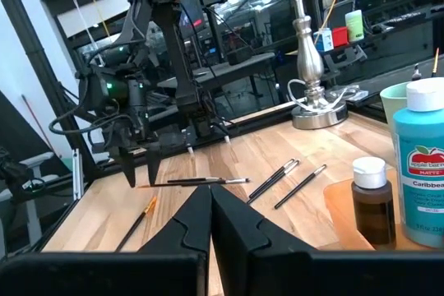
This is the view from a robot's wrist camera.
Figure out the distance from the fingertips to the small brown bottle located at (x=372, y=201). Give it in centimetres. Use a full sentence.
Answer: Measured from the fingertips, the small brown bottle located at (x=372, y=201) is 22.1 cm away.
Distance, please: fingertips to the tall teal bottle located at (x=421, y=165). Give it in centimetres. Use a full sentence.
Answer: From the fingertips, the distance to the tall teal bottle located at (x=421, y=165) comes to 23.2 cm.
